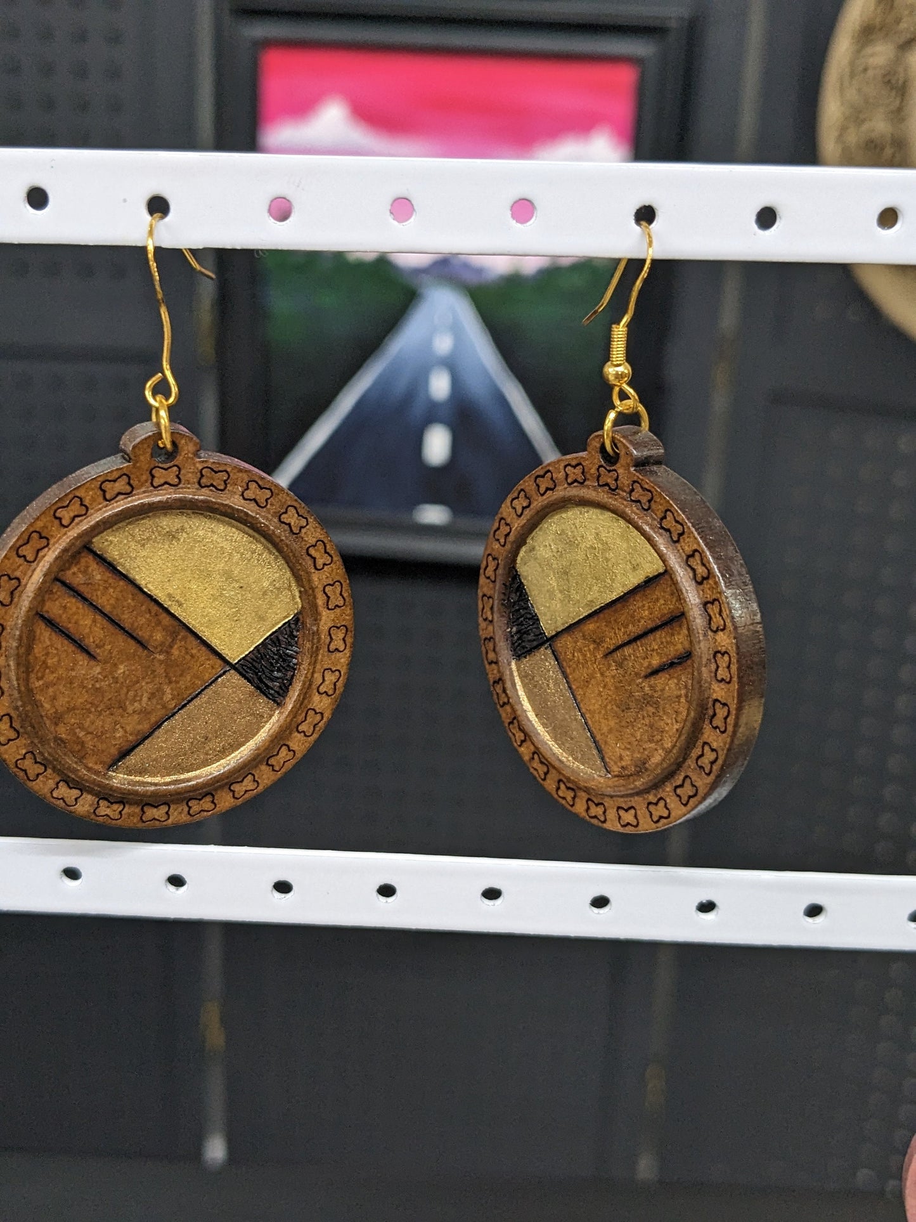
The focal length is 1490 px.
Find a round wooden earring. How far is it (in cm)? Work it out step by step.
Position in the image: (622, 636)
Edges: (589, 441), (658, 826)
Size in pixels = sqrt((658 - 589)**2 + (826 - 441)**2) = 391 px
Actual size ~ 4.6 cm
Depth = focal length * actual size / size in pixels = 1490 * 4.6 / 391 = 17.5 cm
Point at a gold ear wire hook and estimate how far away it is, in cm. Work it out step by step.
Position in the image: (166, 342)
Edges: (161, 213), (166, 452)
Size in pixels = sqrt((166 - 161)**2 + (452 - 213)**2) = 239 px
Actual size ~ 2.8 cm
Depth = focal length * actual size / size in pixels = 1490 * 2.8 / 239 = 17.5 cm
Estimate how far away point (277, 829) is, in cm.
23.2
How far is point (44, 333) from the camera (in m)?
0.213
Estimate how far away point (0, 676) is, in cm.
17.2
